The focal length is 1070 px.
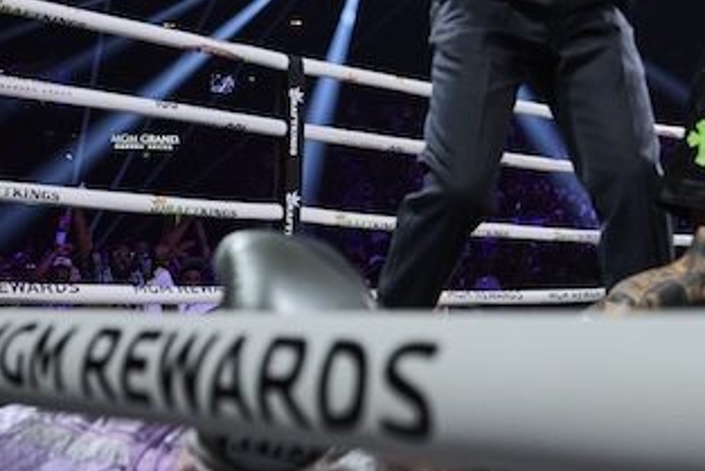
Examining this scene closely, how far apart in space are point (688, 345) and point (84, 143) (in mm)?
10727

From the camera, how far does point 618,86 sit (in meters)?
1.84

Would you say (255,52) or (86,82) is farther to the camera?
(86,82)

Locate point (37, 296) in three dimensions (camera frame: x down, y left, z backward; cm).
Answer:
(13, 71, -262)

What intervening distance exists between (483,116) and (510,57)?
0.41ft

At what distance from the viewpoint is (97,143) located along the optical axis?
10.9 metres

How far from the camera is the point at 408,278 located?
6.13 ft

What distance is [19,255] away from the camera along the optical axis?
30.8 ft

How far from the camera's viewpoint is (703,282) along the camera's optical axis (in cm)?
166

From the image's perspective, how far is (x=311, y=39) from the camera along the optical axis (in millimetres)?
12142

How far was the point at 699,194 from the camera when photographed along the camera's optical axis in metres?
1.65

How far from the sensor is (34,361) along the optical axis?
2.26 feet

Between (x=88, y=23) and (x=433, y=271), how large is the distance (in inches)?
62.7

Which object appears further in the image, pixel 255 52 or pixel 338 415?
pixel 255 52

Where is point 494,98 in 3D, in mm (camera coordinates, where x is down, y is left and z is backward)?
(-242, -250, -1875)

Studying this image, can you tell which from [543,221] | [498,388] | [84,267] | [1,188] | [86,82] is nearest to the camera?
[498,388]

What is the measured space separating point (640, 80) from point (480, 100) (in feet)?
0.97

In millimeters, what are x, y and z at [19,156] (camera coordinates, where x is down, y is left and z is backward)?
(-723, 2910, -10090)

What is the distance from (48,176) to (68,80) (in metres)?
1.25

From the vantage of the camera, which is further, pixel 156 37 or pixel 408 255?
pixel 156 37

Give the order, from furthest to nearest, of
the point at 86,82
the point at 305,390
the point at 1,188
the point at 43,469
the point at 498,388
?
the point at 86,82
the point at 1,188
the point at 43,469
the point at 305,390
the point at 498,388

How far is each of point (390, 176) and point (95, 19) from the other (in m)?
7.15

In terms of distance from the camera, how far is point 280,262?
760 mm
